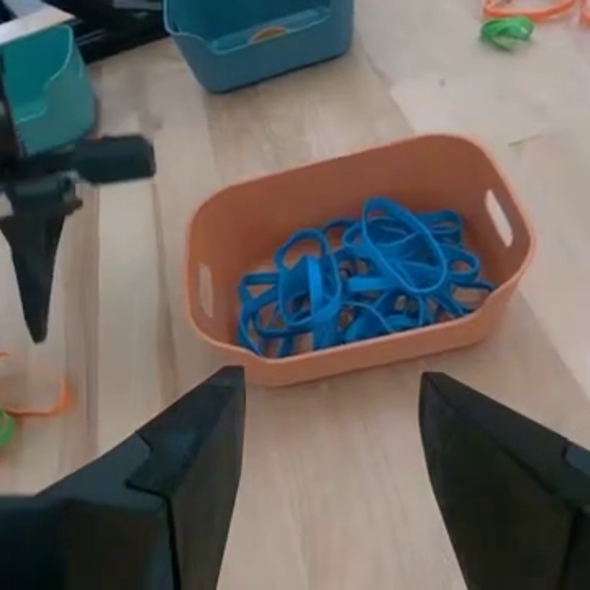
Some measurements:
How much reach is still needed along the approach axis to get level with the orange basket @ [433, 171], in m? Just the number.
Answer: 0.192
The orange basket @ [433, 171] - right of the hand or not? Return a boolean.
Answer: True
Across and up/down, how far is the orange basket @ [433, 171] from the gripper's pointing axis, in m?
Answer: 0.067 right, then 0.020 up
